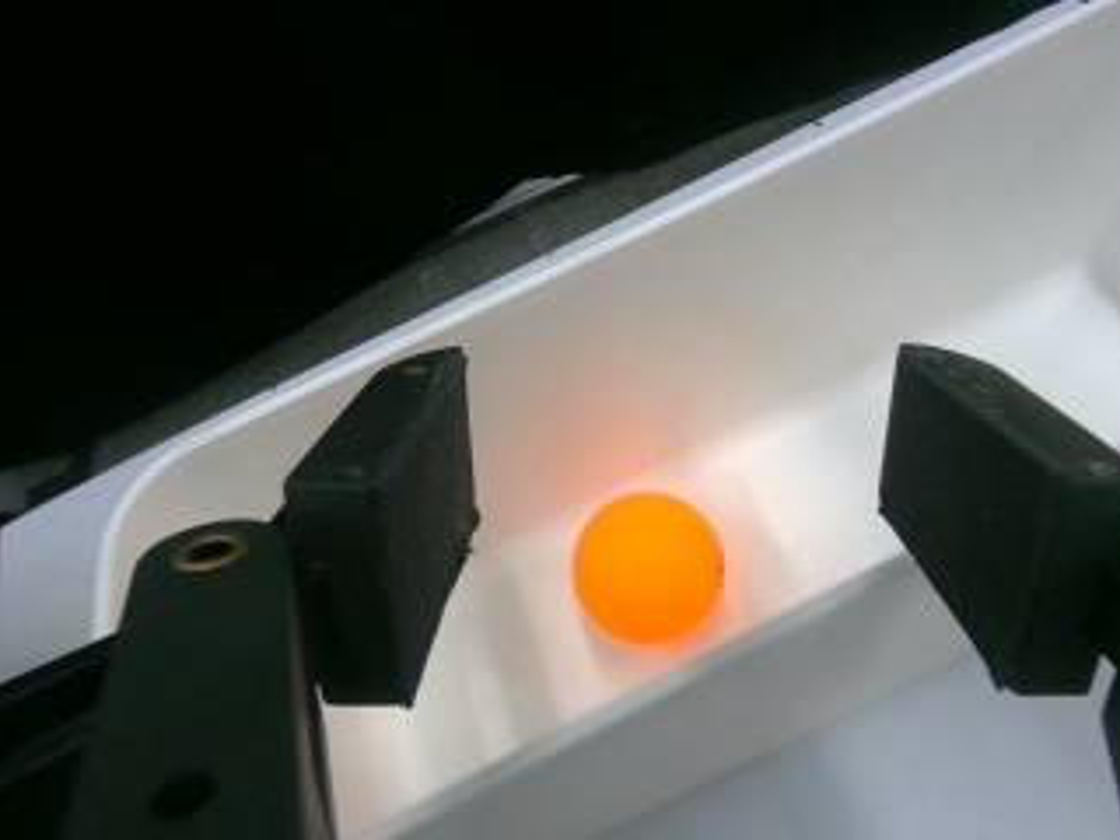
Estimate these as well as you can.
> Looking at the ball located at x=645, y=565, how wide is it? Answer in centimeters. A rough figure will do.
Around 4cm
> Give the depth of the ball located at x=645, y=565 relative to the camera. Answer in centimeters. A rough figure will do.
Around 20cm
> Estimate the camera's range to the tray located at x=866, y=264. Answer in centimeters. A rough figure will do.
Around 21cm
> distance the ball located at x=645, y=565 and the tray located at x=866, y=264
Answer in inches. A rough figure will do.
Around 4in
